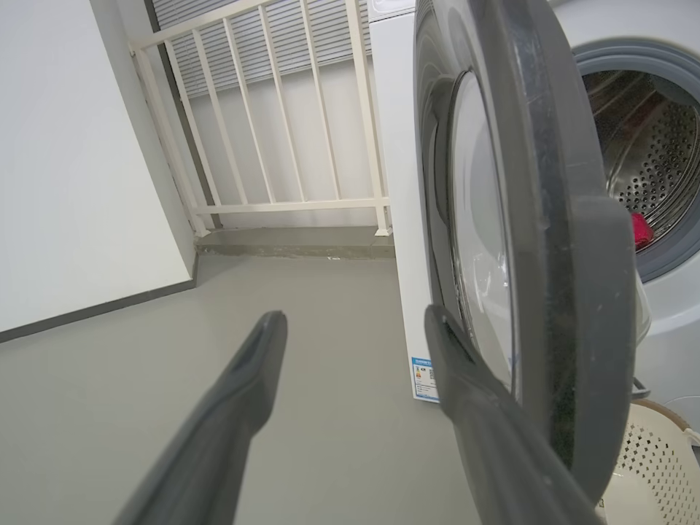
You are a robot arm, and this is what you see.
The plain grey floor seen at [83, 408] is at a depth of 91.4 cm.
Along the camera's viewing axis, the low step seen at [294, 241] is 151.2 cm out.
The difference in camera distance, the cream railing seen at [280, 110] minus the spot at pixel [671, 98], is 90.3 cm.
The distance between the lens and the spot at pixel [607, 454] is 11.0 cm.
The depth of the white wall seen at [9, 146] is 111.8 cm.
